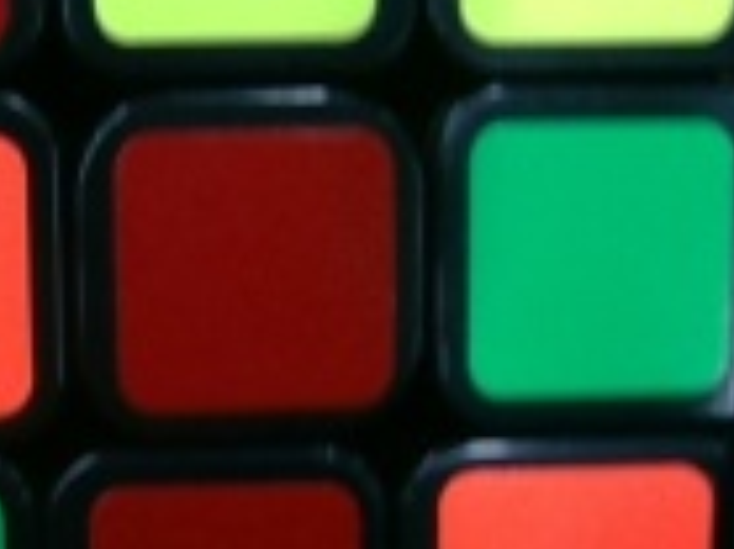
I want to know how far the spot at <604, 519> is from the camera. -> 6.1 cm
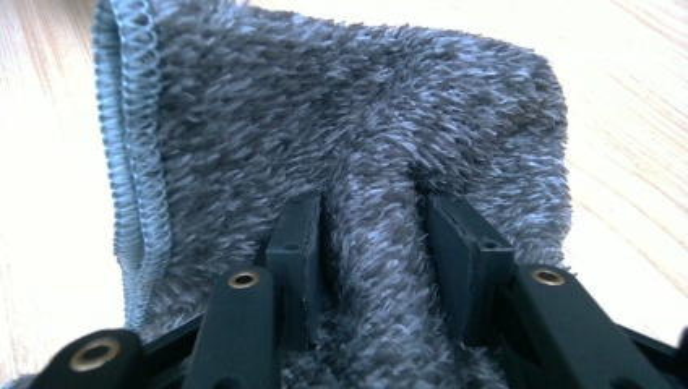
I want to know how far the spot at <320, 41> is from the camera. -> 8.1 cm
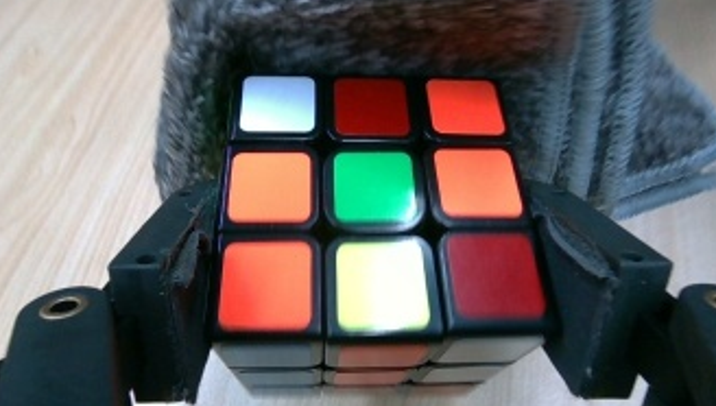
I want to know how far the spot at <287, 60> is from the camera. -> 10.7 cm
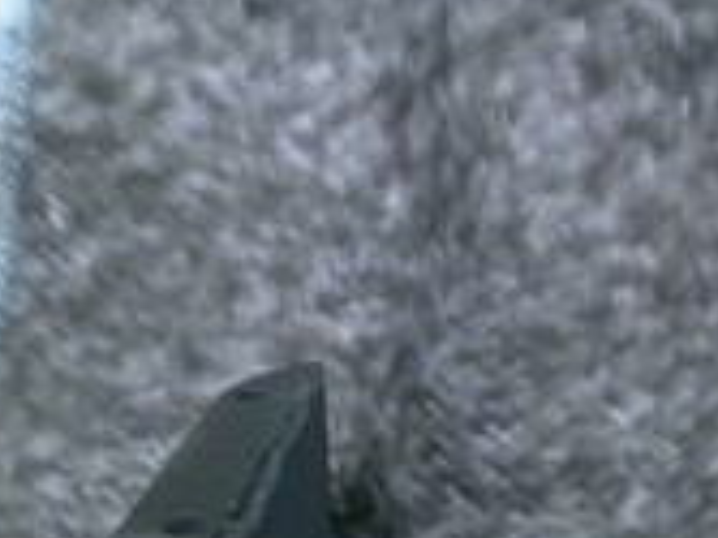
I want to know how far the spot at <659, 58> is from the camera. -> 12.5 cm
